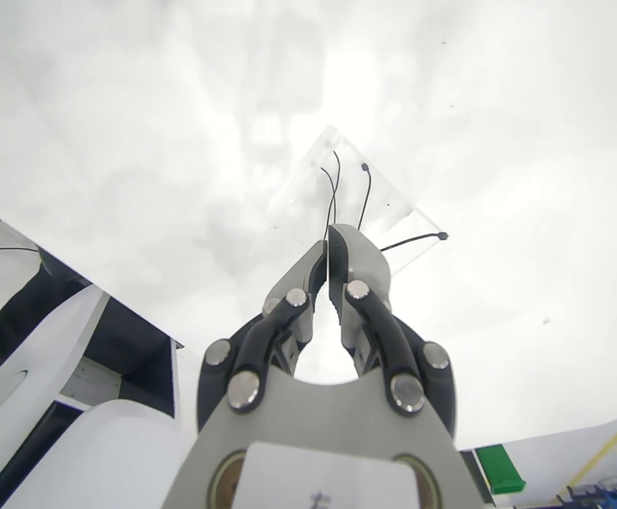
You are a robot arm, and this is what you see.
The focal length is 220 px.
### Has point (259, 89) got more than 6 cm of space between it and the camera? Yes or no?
Yes.

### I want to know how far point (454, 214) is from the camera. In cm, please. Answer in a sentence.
From the lens, point (454, 214) is about 18.0 cm away.

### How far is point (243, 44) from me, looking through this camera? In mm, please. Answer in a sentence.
Point (243, 44) sits 120 mm from the camera.

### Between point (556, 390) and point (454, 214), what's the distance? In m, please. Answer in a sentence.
The 3D distance between point (556, 390) and point (454, 214) comes to 0.421 m.

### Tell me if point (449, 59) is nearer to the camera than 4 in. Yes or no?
No.

